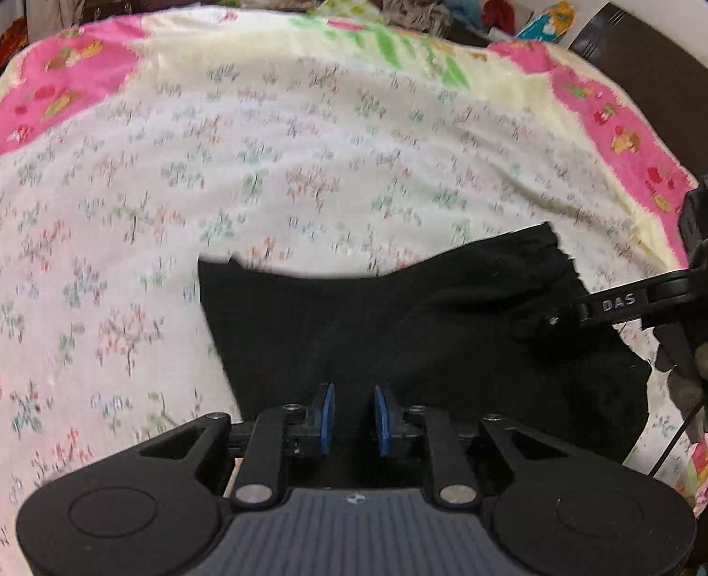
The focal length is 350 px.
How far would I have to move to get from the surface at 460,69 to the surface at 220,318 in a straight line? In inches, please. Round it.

31

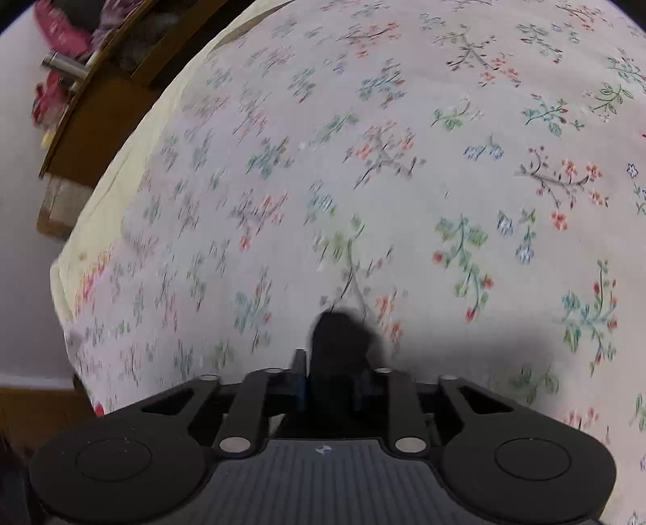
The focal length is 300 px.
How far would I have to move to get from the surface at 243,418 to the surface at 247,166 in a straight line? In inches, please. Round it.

9

